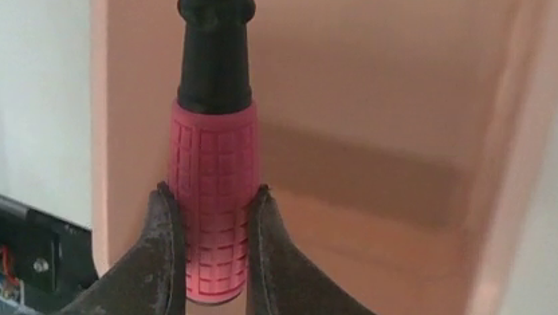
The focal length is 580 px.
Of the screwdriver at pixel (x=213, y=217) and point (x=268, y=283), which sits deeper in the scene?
the screwdriver at pixel (x=213, y=217)
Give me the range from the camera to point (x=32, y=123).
0.515 m
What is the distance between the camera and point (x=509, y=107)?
0.363 m
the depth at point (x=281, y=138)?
0.425 m
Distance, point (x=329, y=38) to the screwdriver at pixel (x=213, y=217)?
0.278 m
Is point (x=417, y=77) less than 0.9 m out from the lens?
yes
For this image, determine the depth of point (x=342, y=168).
0.415 m
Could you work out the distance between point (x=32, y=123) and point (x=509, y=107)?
0.396 m
